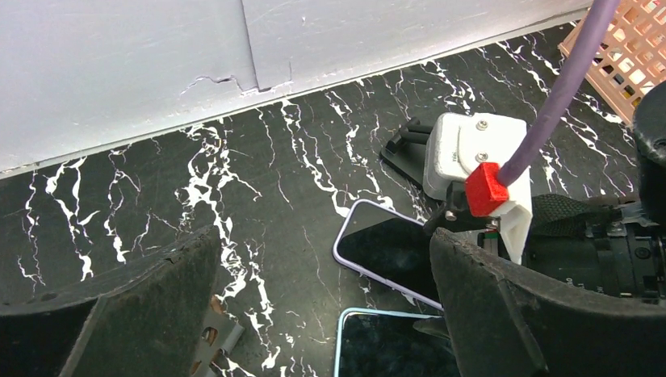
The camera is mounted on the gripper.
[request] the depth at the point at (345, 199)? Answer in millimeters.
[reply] Close to 398mm.
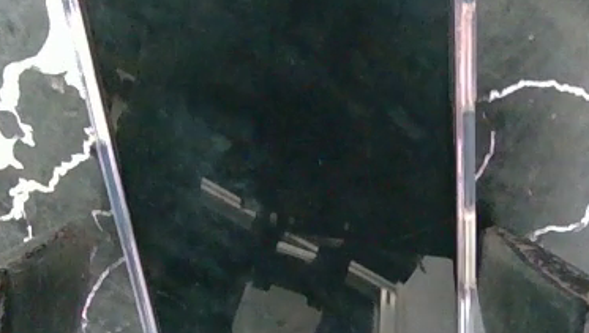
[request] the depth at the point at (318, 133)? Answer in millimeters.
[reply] Close to 139mm.
